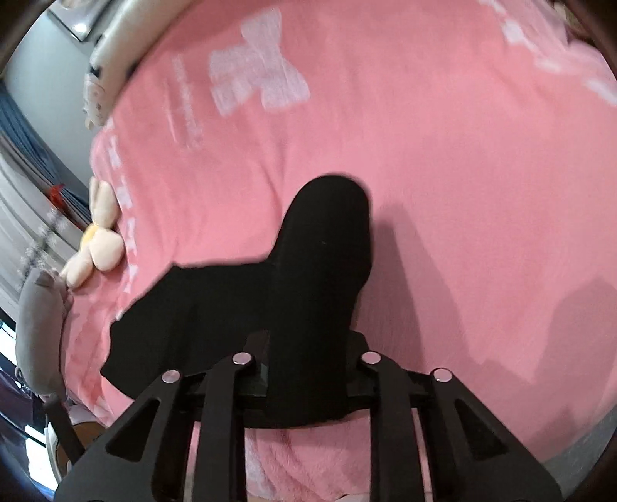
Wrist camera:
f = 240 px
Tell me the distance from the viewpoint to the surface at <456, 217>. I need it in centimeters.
15.3
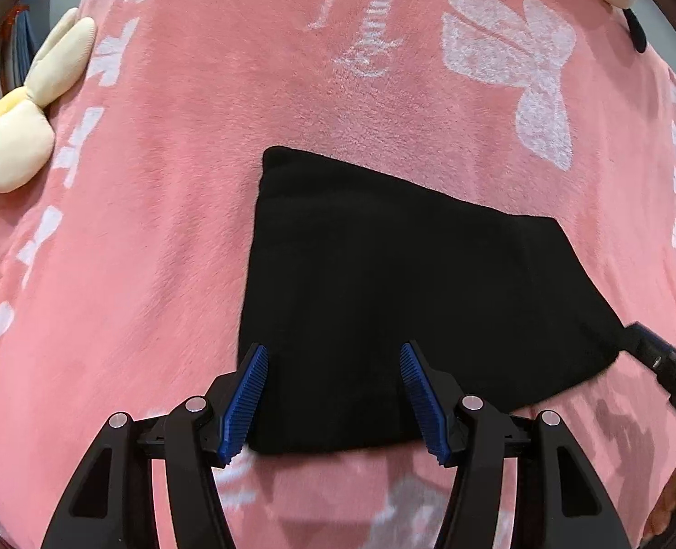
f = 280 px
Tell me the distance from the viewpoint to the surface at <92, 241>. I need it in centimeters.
21.1
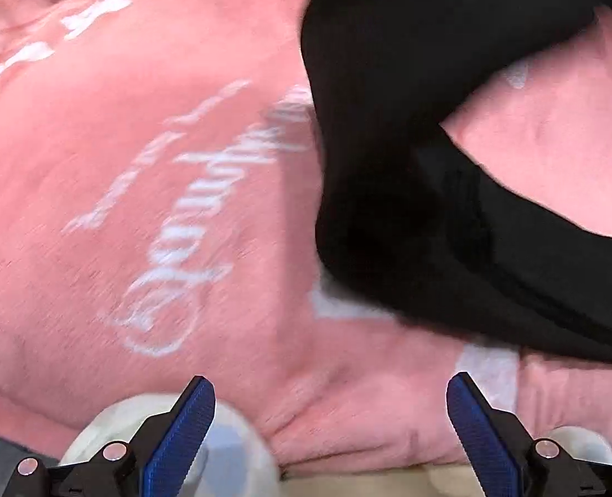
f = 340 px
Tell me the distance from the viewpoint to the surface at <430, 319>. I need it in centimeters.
20.4
